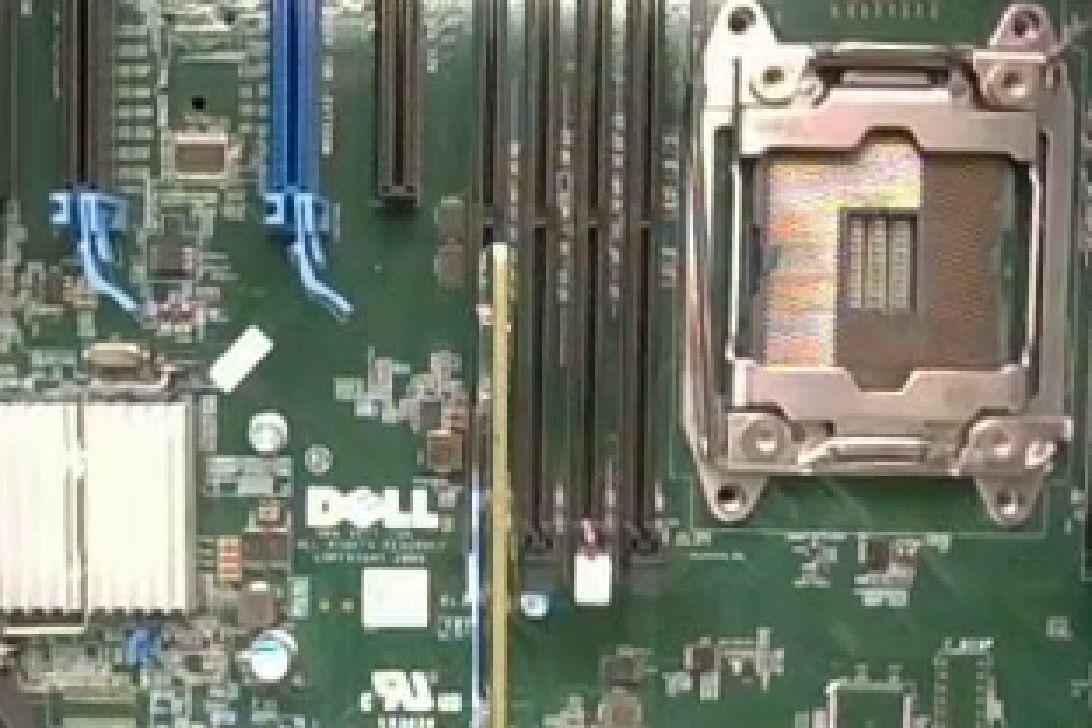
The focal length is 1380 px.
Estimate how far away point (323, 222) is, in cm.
27.3
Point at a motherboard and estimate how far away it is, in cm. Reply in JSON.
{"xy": [617, 274], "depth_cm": 27.4}
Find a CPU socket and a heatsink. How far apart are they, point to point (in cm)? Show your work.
CPU socket: at (883, 187), depth ~ 27.2 cm
Heatsink: at (82, 488), depth ~ 27.5 cm
Offset in the image plane ~ 17.0 cm
Depth offset = 27.5 - 27.2 = 0.3 cm
Distance = sqrt(offset in the image plane**2 + depth offset**2) = sqrt(17.0**2 + 0.3**2) = 17.0 cm
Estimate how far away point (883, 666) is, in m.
0.281
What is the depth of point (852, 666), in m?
0.281
